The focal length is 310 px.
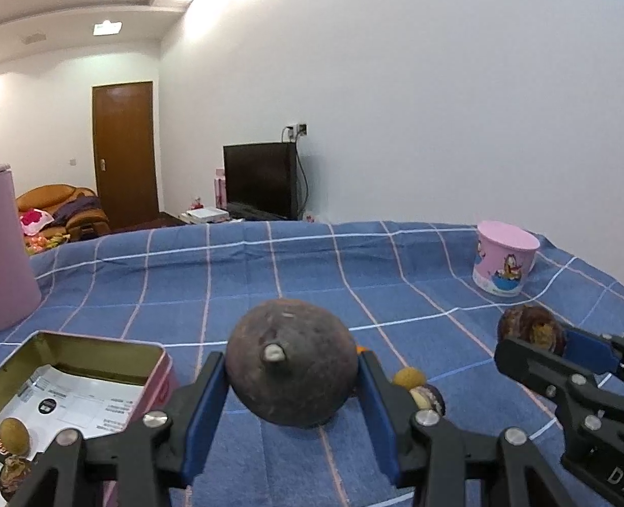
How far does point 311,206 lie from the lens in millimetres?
1764

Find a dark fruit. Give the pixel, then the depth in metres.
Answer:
(427, 398), 0.175 metres

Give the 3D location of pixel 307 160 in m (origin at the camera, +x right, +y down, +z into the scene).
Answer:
(-0.022, -0.527, 1.715)

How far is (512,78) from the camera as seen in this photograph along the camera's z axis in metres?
0.79

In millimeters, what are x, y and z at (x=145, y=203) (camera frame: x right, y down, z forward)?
(-2333, -747, 3902)

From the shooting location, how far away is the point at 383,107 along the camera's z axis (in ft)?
4.12

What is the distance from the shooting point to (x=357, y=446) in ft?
0.56

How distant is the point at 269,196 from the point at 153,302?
59.73 inches

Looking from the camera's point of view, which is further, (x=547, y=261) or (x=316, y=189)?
(x=316, y=189)

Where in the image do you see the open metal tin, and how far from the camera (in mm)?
[97,347], 194 mm

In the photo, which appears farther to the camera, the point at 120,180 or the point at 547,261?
the point at 120,180

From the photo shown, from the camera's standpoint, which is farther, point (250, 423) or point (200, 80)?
point (200, 80)

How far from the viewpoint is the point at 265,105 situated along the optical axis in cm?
189.3

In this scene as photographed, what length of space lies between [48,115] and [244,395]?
451.9 centimetres

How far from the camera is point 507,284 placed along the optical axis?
37.2 cm

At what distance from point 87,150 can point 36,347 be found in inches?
165.92

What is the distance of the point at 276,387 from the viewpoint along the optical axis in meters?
0.09

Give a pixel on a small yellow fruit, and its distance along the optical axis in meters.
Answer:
(408, 378), 0.209 meters

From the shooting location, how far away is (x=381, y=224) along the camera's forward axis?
18.90 inches

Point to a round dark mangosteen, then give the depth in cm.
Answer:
(293, 370), 9.0 cm

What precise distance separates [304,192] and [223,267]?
1416 mm
